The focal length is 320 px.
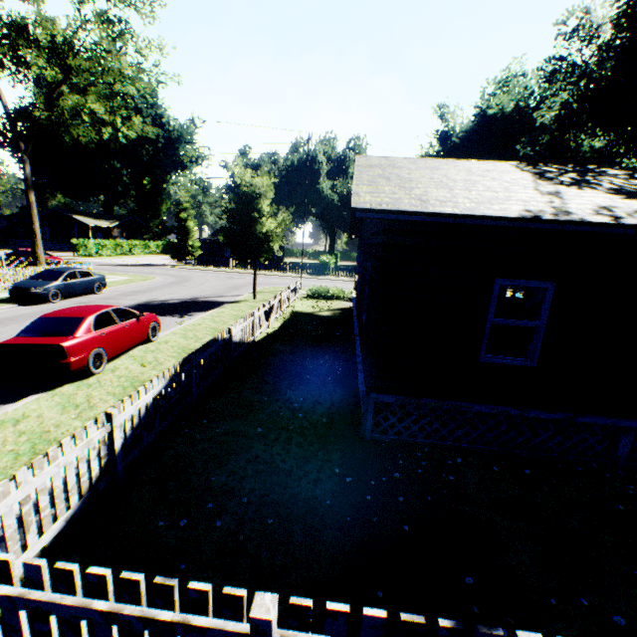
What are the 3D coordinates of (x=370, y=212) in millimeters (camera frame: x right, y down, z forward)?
(741, -1504, 4520)

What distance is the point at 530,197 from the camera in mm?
5418

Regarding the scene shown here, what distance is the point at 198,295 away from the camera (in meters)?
21.7

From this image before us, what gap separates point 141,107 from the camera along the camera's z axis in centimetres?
5894

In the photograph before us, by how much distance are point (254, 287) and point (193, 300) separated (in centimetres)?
382

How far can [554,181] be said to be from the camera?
7000mm

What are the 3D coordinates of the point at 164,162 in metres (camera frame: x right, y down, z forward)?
(-31.50, -31.91, 65.25)

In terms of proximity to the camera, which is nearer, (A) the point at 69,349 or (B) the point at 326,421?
(B) the point at 326,421

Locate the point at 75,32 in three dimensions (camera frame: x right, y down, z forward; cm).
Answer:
(-1525, -1793, 1995)

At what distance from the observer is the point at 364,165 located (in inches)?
324

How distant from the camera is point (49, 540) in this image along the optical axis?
3900 millimetres

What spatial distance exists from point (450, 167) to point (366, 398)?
6.46 m

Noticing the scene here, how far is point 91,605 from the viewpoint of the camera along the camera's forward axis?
223 cm

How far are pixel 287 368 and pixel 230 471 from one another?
4819 millimetres

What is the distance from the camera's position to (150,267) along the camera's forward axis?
36750mm

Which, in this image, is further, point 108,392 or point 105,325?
point 105,325

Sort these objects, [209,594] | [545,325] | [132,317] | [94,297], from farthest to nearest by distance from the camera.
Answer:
[94,297]
[132,317]
[545,325]
[209,594]

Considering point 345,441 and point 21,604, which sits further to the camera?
point 345,441

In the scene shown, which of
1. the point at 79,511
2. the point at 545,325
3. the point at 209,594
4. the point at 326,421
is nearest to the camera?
the point at 209,594

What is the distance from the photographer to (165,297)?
66.4 feet

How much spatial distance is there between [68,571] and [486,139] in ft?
249

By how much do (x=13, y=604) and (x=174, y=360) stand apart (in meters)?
8.01

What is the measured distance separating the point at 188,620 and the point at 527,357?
10478 mm
